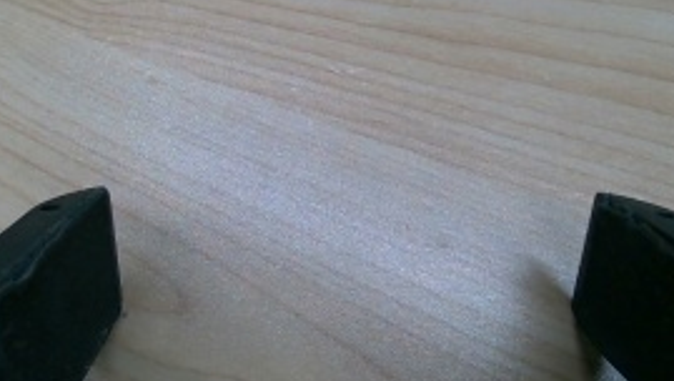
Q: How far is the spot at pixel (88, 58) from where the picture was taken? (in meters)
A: about 0.123 m
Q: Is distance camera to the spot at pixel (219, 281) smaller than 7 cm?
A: no
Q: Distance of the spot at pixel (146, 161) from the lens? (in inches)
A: about 4.4 in
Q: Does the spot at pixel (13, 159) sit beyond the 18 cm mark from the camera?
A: no
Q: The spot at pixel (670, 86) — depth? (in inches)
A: about 5.1 in
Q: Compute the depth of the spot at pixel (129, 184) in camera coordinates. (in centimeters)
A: about 10.9 cm
